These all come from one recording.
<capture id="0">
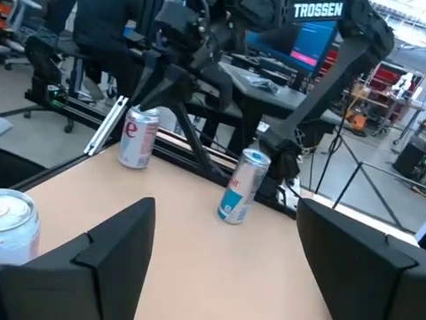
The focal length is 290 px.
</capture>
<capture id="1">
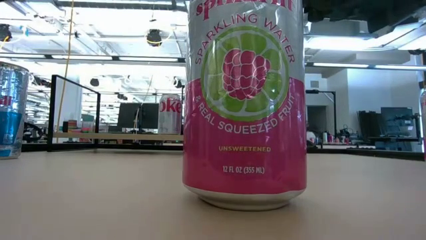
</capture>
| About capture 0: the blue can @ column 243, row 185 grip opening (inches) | 2 |
